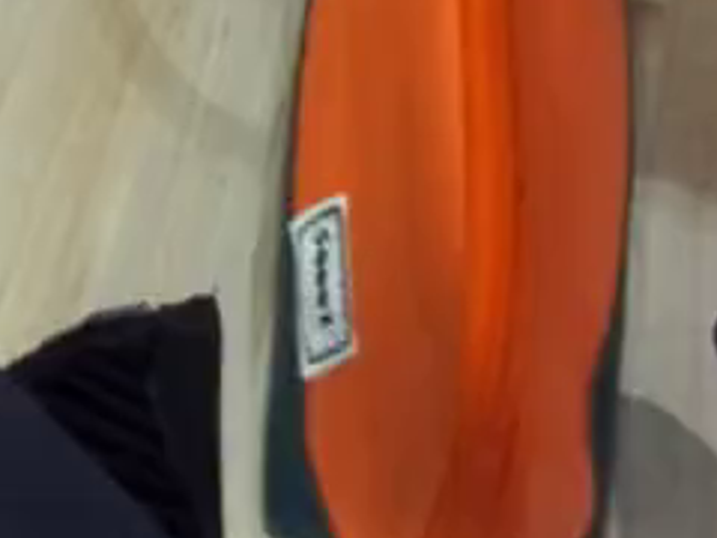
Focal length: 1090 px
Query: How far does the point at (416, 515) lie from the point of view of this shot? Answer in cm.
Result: 20.4 cm
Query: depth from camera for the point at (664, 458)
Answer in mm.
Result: 275 mm
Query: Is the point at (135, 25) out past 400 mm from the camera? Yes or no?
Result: No
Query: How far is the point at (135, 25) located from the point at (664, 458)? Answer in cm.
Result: 18.8 cm
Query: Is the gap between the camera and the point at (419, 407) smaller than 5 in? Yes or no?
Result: No
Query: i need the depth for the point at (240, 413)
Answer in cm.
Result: 27.1 cm
